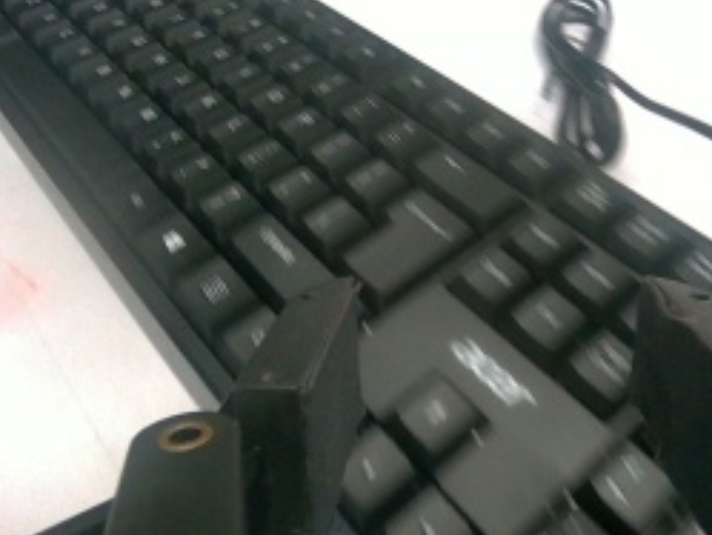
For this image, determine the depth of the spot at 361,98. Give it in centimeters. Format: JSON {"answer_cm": 22}
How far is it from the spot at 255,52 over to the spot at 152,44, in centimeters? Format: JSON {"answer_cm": 4}
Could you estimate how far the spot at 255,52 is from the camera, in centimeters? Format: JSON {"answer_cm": 25}
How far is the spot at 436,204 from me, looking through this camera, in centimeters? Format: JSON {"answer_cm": 18}
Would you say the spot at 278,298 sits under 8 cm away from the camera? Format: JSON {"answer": false}
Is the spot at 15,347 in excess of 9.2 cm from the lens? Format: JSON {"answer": true}
